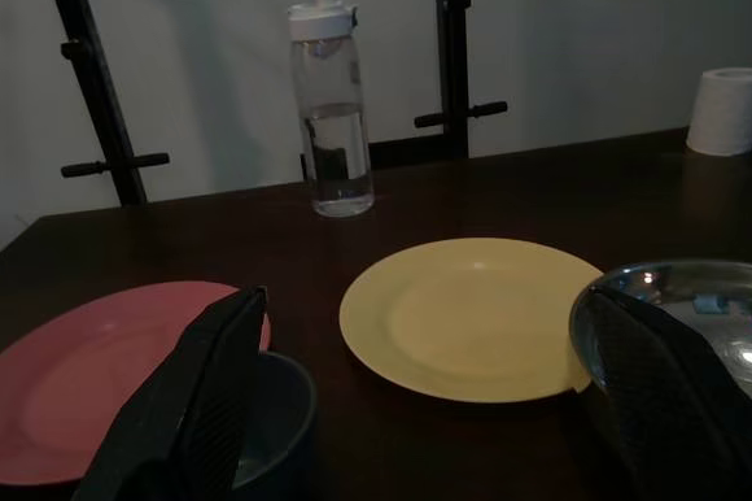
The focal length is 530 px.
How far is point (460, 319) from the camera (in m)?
0.400
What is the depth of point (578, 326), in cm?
27.0
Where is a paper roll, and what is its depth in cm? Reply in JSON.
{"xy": [726, 110], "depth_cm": 62.7}
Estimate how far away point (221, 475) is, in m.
0.074
